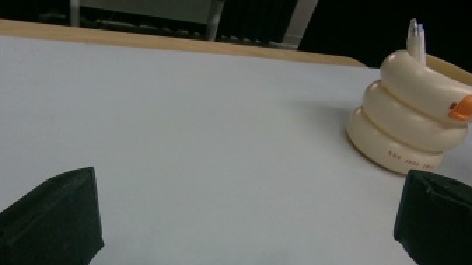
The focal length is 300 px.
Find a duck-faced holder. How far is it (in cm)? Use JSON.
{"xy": [429, 98], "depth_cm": 26.0}
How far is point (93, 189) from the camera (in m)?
0.079
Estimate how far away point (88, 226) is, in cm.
7.7
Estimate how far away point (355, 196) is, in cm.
26.0
